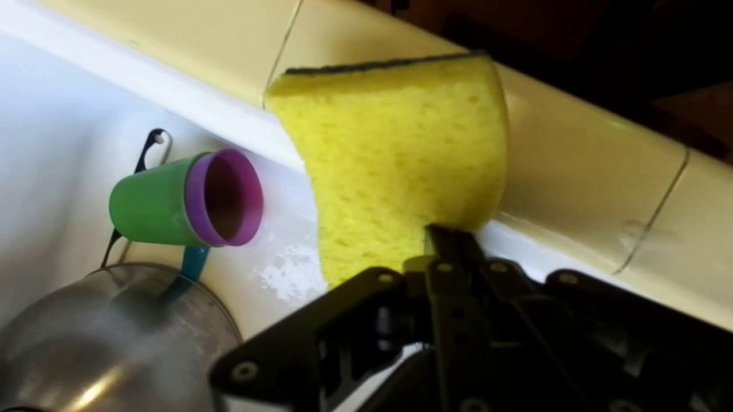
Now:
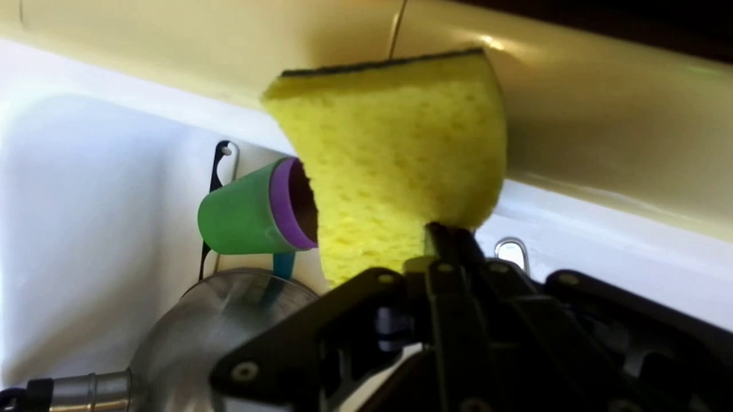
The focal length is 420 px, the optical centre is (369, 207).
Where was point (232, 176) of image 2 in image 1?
[161, 163]
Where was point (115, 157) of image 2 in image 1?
[36, 119]
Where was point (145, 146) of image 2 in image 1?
[73, 116]
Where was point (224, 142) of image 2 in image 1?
[158, 130]
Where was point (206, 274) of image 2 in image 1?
[109, 263]
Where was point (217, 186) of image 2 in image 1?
[141, 170]
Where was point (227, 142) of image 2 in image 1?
[161, 130]
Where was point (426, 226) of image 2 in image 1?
moved
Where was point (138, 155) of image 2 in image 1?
[63, 123]
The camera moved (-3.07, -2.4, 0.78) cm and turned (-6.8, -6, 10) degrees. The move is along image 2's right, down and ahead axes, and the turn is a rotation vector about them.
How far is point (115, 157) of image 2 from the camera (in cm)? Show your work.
Match in image 1: (36, 119)
Lens distortion: small
Corrected for the turn = (36, 119) rotated by (6.8, 6, -10) degrees = (82, 128)
Disparity in x = 82 - 115 = -33 px
Pixels from centre = 82 - 369 = -287 px
Depth = (focal length · move right - pixels from centre · move ahead) / disparity = (420 · (-3.07) - (-287) · 0.78) / (-33) = (-1289.4 - (-223.86)) / (-33) = -1065.54 / (-33) = 32.3 cm
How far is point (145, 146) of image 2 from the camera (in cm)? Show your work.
Match in image 1: (73, 116)
Lens distortion: small
Corrected for the turn = (73, 116) rotated by (6.8, 6, -10) degrees = (113, 118)
Disparity in x = 113 - 145 = -32 px
Pixels from centre = 113 - 369 = -256 px
Depth = (focal length · move right - pixels from centre · move ahead) / disparity = (420 · (-3.07) - (-256) · 0.78) / (-32) = (-1289.4 - (-199.68)) / (-32) = -1089.72 / (-32) = 34.1 cm
